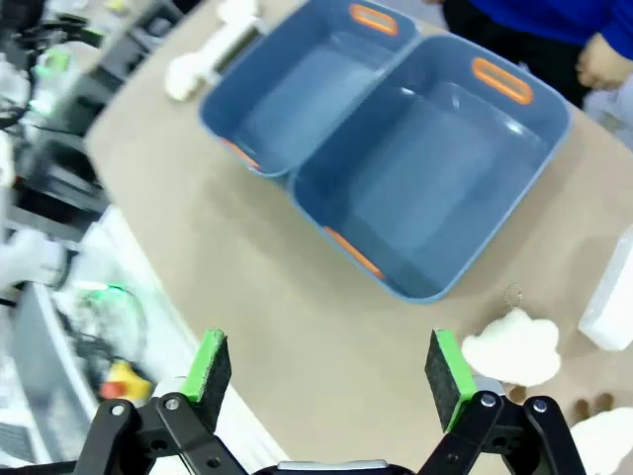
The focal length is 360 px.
**What's the straight distance from the spot at (44, 420) over to the spot at (128, 21)? Answer in centimetres.**
145.7

**What's the straight distance from the spot at (374, 363) over to the spot at (610, 176)? Answer in centimetres.**
37.9

**What's the straight distance from the spot at (292, 438) over to the spot at (525, 71)? Answer in centimetres.**
50.6

**Relative to the camera, is the spot at (292, 438) farther off than the spot at (525, 71)? (yes/no)**
yes

**Check whether the distance from the camera to the spot at (610, 176) exceeds 20 cm. (yes/no)**
yes

**How much distance separates the camera from the spot at (44, 420)? Answer in centimetres.**
73.8

**Looking at this photo, what's the depth of the spot at (374, 363)? Answer in centimetres.**
38.8

**What distance is the spot at (38, 332) from the camera at? Answer in centimetres.**
81.4

